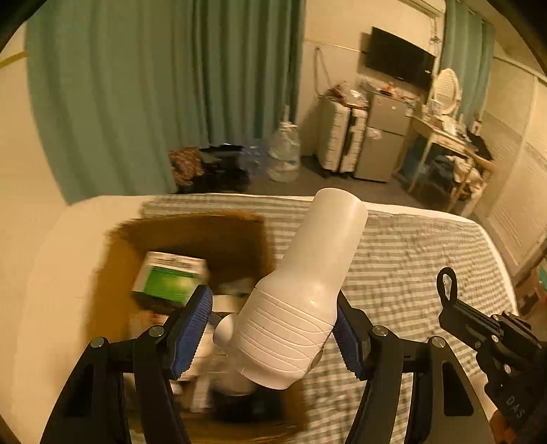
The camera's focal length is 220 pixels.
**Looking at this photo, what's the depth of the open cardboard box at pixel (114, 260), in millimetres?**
234 millimetres

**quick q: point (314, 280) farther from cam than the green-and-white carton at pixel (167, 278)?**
no

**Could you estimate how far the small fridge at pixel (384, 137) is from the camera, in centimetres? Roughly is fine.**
151 centimetres

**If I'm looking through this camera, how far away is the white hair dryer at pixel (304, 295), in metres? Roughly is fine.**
0.09 metres

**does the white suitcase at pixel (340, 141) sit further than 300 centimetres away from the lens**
no

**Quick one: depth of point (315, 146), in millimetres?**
1971 millimetres

